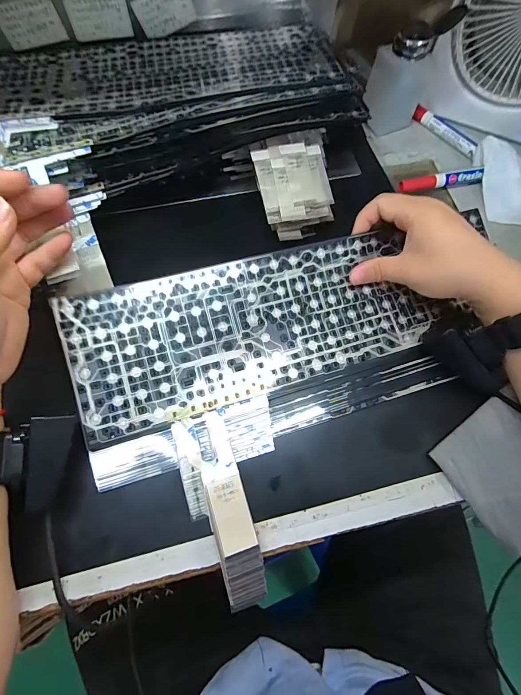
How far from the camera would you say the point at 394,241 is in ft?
1.146

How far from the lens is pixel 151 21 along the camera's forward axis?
384mm

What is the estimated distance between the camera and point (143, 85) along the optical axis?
0.347 m

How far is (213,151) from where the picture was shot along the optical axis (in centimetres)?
35.4

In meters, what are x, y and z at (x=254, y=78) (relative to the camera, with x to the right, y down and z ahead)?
(-0.006, -0.264, 0.342)

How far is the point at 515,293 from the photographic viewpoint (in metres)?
0.275

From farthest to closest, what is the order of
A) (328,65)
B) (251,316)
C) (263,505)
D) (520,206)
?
(520,206)
(328,65)
(251,316)
(263,505)

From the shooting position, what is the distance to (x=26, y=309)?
270 mm

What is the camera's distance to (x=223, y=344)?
307 millimetres

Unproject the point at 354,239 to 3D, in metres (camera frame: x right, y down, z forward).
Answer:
(0.091, -0.104, 0.337)

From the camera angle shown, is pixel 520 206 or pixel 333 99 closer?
pixel 333 99

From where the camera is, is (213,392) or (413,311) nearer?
(213,392)

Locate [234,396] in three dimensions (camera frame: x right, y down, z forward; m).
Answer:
(-0.022, 0.042, 0.297)

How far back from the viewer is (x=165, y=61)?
36.9 cm

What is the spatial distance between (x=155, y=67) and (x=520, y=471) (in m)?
0.525

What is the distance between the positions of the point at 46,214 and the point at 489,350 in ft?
1.209

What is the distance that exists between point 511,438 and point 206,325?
29.2 cm

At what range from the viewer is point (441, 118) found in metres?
0.464

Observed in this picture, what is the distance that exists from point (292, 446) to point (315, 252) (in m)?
0.180

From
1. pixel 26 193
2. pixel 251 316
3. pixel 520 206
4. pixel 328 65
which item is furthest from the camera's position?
pixel 520 206

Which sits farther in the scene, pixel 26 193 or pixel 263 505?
pixel 263 505

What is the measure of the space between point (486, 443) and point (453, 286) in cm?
14.1

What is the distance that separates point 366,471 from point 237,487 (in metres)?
0.114
